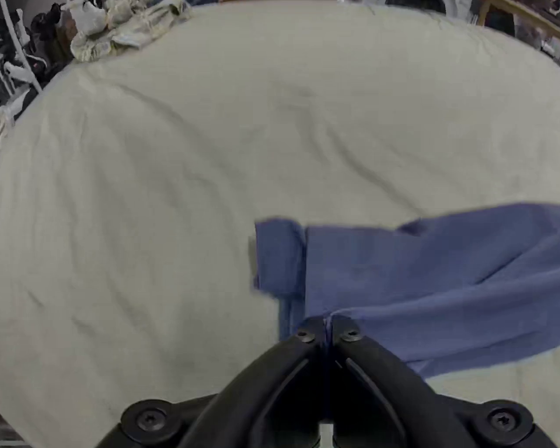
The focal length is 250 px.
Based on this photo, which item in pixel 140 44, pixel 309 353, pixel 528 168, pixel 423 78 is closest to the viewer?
pixel 309 353

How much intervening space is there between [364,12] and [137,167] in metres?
0.659

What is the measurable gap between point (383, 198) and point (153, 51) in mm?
528

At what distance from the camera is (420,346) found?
112mm

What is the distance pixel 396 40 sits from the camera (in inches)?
13.91

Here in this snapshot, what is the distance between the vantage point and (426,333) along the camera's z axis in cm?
11.3

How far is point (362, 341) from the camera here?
8.3cm

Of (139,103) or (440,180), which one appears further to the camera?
(139,103)

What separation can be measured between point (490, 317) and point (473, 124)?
0.241 meters

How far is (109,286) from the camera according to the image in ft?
0.555

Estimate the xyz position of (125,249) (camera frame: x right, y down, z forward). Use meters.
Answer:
(-0.129, 0.022, 0.183)

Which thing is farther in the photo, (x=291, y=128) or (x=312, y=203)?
(x=291, y=128)

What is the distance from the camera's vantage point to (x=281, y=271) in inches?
6.04

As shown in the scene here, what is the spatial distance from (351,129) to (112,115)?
320 millimetres

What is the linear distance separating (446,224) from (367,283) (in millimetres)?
68

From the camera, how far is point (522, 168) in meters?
0.186

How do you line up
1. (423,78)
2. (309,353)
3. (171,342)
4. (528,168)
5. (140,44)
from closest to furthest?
(309,353) → (171,342) → (528,168) → (423,78) → (140,44)

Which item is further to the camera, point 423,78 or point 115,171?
point 423,78

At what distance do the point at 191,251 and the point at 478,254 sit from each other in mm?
198

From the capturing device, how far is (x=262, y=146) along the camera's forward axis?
0.222m

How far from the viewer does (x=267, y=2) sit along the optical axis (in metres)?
0.568

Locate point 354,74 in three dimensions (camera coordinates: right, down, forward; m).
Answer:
(0.092, -0.197, 0.279)

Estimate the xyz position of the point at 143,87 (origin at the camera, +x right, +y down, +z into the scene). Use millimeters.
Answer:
(-218, -200, 311)
